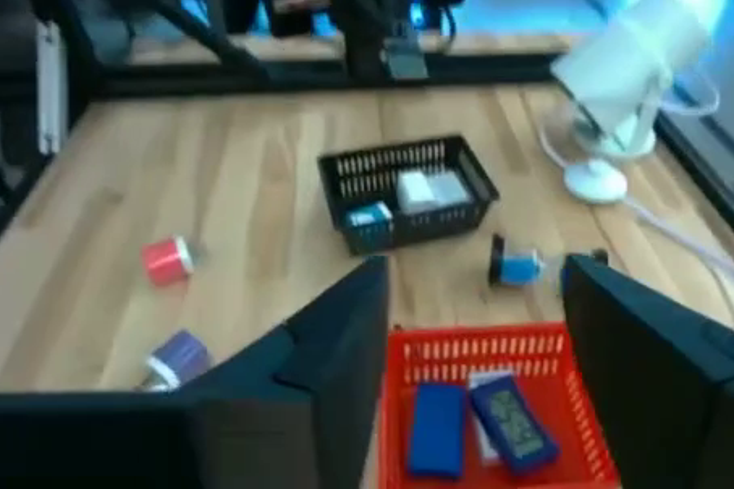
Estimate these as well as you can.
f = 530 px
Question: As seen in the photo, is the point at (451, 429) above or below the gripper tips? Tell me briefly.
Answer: In the photo, the point at (451, 429) is below the gripper tips.

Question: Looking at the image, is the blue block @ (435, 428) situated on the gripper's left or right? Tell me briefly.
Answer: Left, I think.

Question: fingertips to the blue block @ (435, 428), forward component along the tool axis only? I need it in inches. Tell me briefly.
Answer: 7.1 in along the approach axis.

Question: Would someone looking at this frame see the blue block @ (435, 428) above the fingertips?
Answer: No.

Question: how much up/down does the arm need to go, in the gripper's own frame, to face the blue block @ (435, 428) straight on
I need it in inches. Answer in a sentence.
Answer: Nudge it 8.6 in down.

